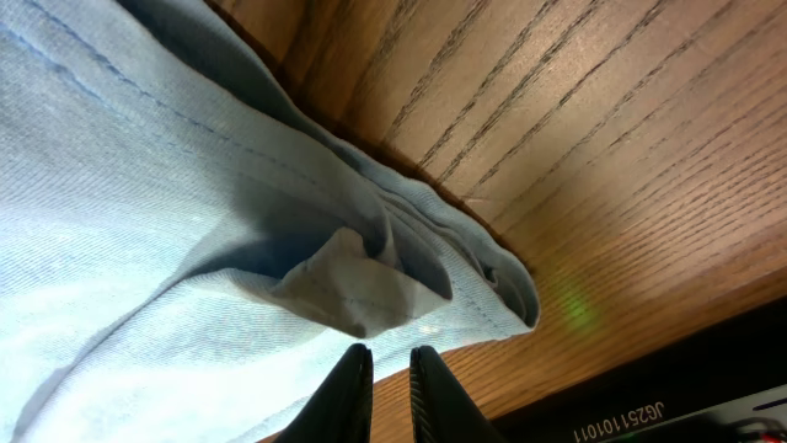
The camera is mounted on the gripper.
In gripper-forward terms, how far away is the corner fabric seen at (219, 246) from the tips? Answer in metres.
Approximately 0.028 m.
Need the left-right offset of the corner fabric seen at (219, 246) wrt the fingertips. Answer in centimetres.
I'd say 4.9 cm left.
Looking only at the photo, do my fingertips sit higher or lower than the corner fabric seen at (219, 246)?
The fingertips are lower in the photo.
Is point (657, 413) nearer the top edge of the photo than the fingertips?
No.
